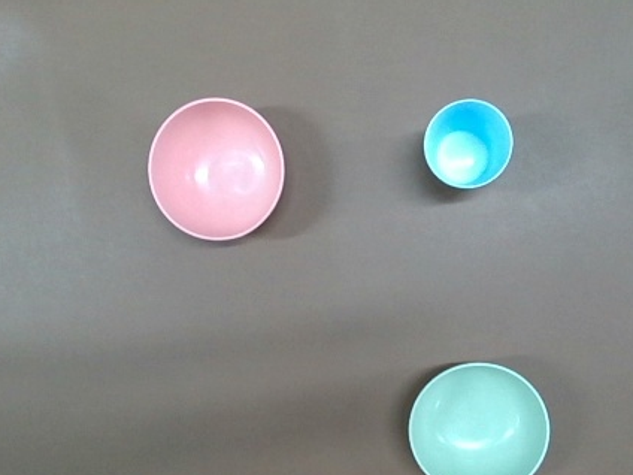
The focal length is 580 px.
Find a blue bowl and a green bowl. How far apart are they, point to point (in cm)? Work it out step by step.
Blue bowl: pixel (471, 139), depth ~ 57.0 cm
Green bowl: pixel (479, 427), depth ~ 60.6 cm
Gap in the image plane ~ 29.3 cm
Depth gap = 60.6 - 57.0 = 3.6 cm
Straight-line distance = sqrt(gap in the image plane**2 + depth gap**2) = sqrt(29.3**2 + 3.6**2) = 29.5 cm
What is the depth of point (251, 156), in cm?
58.9
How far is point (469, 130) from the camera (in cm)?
56.6
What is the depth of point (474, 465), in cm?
60.0
